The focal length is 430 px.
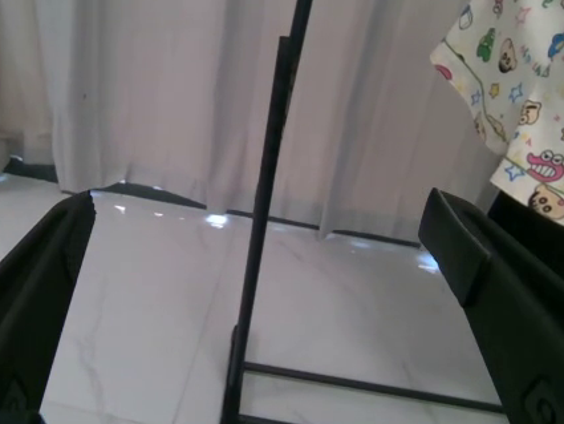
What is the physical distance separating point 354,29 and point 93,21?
2.672ft

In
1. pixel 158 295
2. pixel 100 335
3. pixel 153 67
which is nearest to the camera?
pixel 100 335

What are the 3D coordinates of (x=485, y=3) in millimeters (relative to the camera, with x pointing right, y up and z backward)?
(341, 354, -778)

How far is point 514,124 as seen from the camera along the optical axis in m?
0.732

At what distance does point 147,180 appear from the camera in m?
1.635

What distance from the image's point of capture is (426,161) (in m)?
1.562

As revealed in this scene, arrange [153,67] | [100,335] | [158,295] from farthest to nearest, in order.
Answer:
[153,67], [158,295], [100,335]

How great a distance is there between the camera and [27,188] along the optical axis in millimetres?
1522

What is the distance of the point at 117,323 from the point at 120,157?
74.5 cm

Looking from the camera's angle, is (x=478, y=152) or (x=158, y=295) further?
(x=478, y=152)

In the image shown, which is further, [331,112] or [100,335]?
[331,112]

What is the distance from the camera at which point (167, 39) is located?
4.452 feet

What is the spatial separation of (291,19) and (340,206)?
26.32 inches

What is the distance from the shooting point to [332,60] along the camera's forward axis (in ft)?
4.559

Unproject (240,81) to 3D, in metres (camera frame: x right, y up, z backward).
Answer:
(-0.138, 0.430, -1.425)

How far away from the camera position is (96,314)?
1.075m

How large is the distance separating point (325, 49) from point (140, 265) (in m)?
0.884

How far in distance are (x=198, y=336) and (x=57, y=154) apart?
2.908 feet

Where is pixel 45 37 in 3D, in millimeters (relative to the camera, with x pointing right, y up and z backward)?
(-750, 557, -1284)

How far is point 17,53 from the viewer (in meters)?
1.372

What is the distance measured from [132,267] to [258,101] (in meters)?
0.687

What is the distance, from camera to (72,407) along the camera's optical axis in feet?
2.759

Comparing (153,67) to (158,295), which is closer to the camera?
(158,295)
